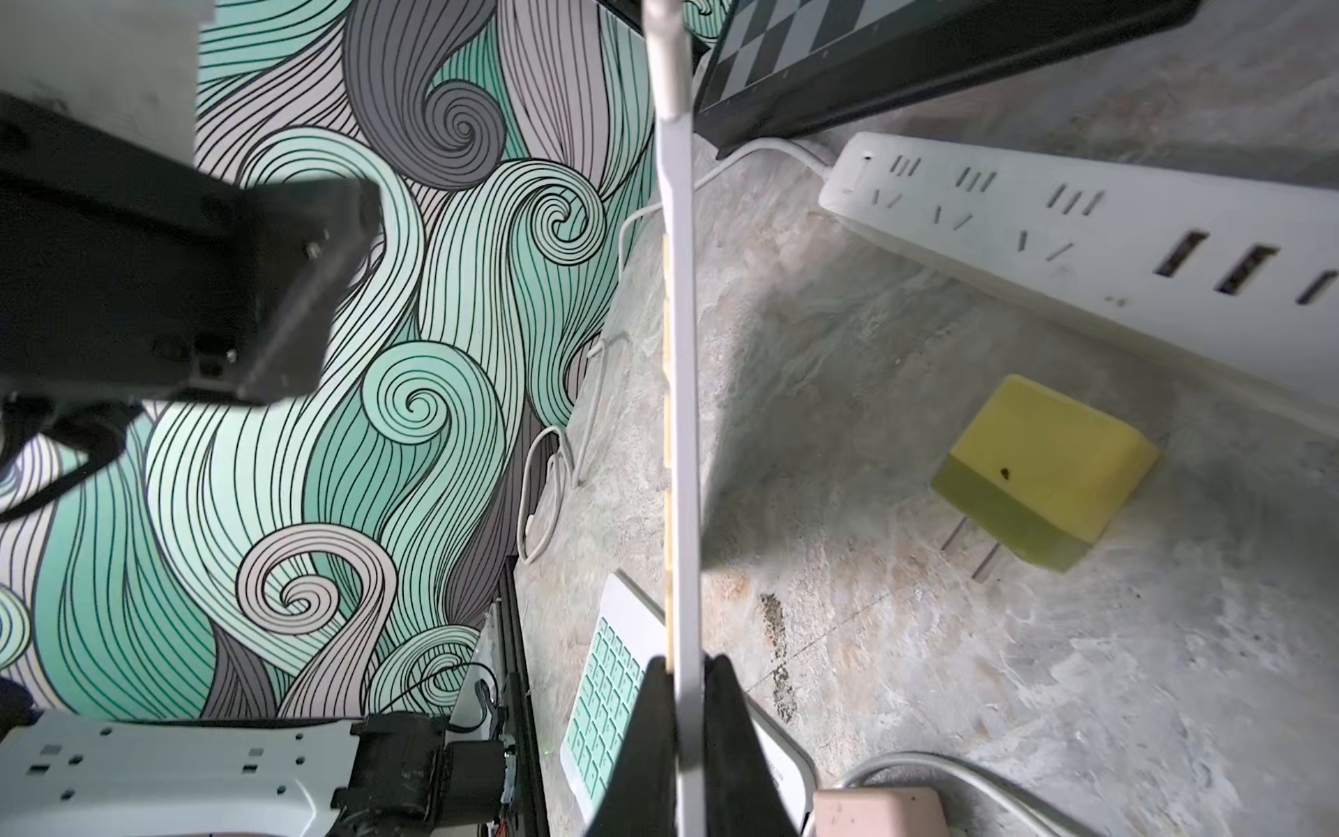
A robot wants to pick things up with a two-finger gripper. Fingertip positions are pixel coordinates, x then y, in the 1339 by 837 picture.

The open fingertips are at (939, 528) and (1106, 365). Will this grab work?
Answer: Yes

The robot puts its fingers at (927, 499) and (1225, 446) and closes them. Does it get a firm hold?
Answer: Yes

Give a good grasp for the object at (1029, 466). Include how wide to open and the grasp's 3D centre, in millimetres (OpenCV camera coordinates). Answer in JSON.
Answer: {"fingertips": [[983, 562], [1125, 381]], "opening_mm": 67, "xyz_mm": [118, 19, 151]}

